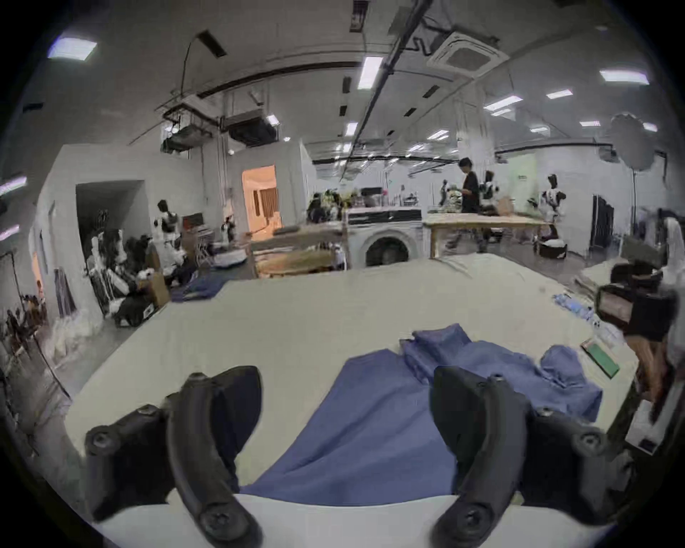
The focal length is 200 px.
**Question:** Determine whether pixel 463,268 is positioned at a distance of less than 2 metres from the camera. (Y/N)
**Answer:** Y

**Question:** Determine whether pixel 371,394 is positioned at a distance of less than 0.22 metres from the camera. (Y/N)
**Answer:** N

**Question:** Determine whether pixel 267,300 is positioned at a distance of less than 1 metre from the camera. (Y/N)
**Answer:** Y

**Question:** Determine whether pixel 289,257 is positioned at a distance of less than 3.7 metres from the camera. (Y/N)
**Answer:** Y

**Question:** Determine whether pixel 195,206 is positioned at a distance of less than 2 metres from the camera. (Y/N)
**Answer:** N

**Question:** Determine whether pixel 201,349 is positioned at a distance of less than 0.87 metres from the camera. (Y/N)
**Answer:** Y

